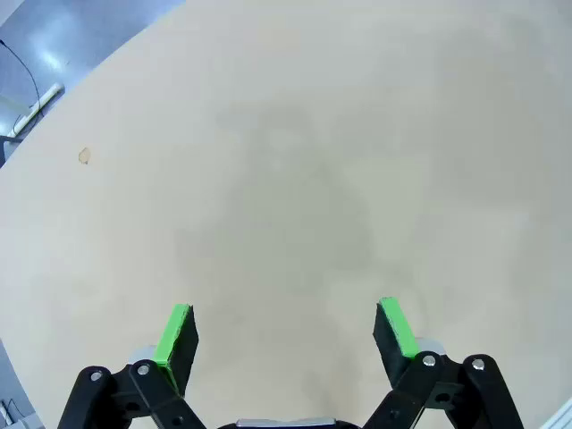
depth separation point x=86, y=82 to point x=50, y=33 (mm): 1199
depth separation point x=287, y=354 to point x=180, y=59 (mm): 44
range to point x=125, y=221 (mm): 277
point x=39, y=363 depth (mm): 277
point x=128, y=76 z-depth (mm): 297
est. distance point x=39, y=363 to point x=86, y=82 (mm): 335
